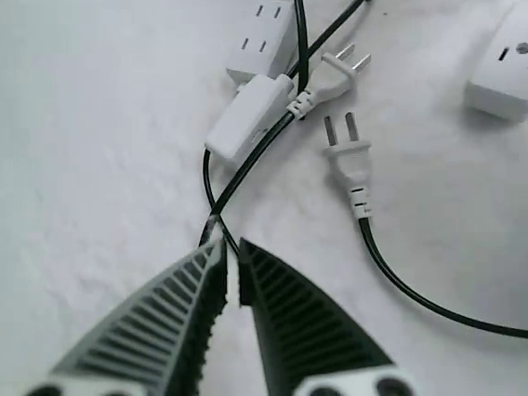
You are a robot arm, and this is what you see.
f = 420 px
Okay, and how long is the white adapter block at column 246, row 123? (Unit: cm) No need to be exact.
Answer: It's 5 cm long.
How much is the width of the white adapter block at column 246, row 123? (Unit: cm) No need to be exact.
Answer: Around 2 cm, I'd say.
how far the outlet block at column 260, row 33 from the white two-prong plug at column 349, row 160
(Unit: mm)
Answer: approx 79 mm
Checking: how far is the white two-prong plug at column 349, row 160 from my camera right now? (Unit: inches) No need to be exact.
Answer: 8 in.
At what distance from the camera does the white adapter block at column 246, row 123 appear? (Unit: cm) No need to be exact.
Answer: The depth is 19 cm.
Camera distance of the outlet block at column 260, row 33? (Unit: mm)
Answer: Around 218 mm.
